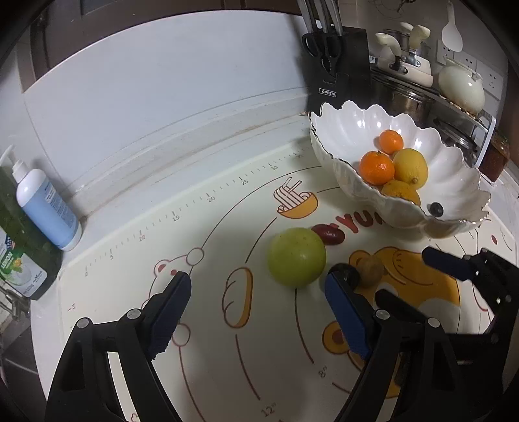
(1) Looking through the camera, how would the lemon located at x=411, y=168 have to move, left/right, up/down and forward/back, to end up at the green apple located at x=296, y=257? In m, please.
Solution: left: 0.160m, down: 0.089m and back: 0.045m
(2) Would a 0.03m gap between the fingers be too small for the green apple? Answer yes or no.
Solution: yes
